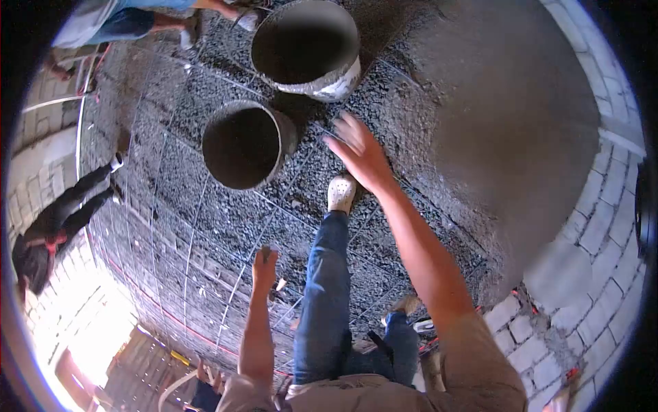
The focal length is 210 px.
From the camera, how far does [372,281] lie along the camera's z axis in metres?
1.17

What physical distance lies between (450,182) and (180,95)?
1445 mm

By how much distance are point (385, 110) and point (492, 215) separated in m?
0.73

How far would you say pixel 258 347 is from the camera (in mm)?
379

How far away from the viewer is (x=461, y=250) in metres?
1.04

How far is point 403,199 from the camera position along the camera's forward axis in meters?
0.34

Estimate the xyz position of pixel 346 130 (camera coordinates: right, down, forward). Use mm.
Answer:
(31, -150, 378)

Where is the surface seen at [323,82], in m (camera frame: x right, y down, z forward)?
(-0.017, -0.323, 0.460)

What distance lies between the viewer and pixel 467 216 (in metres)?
0.88

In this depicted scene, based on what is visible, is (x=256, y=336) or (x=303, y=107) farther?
(x=303, y=107)

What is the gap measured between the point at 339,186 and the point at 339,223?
0.568 feet

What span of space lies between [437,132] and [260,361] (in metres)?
0.95

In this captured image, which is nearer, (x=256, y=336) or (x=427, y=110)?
(x=256, y=336)

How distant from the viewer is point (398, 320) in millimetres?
1000

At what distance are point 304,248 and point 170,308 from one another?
74.34 inches

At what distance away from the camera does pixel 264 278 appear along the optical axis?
516 mm

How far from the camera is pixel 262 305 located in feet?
1.54

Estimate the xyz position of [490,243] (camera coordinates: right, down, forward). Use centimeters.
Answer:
(91.0, 18.7, 93.2)

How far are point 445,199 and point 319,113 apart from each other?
67.6cm

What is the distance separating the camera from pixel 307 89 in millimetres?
484
